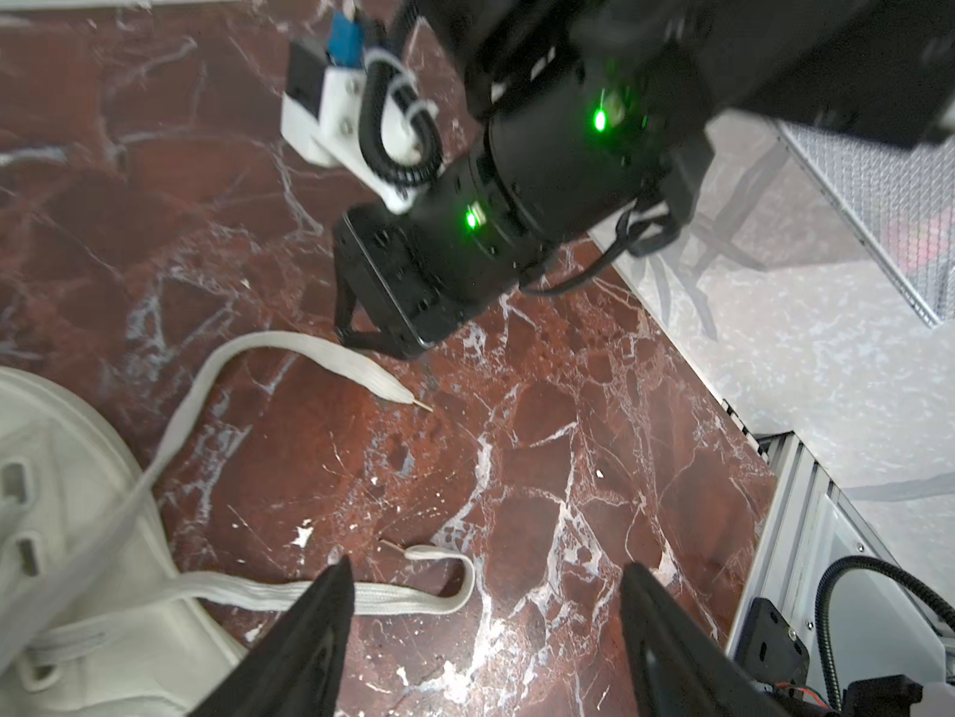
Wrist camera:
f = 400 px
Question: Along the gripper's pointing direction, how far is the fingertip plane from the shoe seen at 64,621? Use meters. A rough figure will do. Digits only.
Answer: 0.03

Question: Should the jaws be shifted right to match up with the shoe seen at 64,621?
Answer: no

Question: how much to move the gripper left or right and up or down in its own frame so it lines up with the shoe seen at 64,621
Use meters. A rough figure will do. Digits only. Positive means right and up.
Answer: -0.15, -0.06

